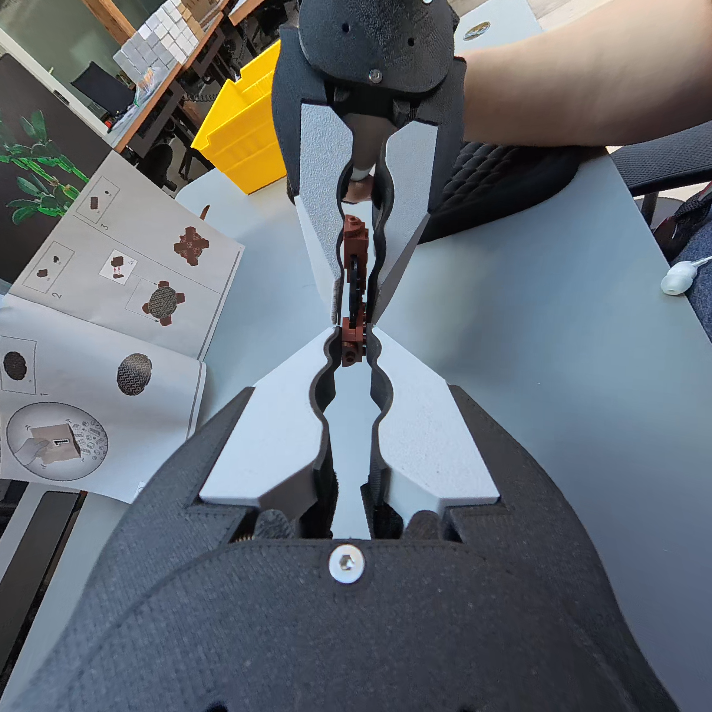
**How far back from the lens is the white earbud at column 678, row 283? [cm] Round it. Don't use digits.**
seventeen centimetres

**What's nearer the camera in this picture, the lego assembly at column 351, row 348 or the open instruction booklet at column 115, row 289?**
the lego assembly

**Tell me the distance from the camera to the grey table at column 520, row 346. [cm] Round it. Don't use digits.**
twenty-one centimetres

**How far into the scene is pixel column 89, row 418, counting from the camera? [cm] Round it. Don't use digits.**
thirty centimetres

**Estimate how far from the lens pixel column 346, row 514 is. [cm] Round it. Don't use digits.**
twenty-one centimetres

**What's the distance to pixel column 253, row 197 from the camera position? [cm] Round it. Don't use digits.**
fifty-two centimetres

**Estimate how far the white earbud at column 678, row 283 lies from the grey table at column 520, row 346 in the physical scene. [cm] Round it. Don't use digits.**
nine centimetres

**Give the depth of pixel column 78, row 38 relative to the camera. [cm] Round it. Don't use digits.**
three hundred ninety-eight centimetres

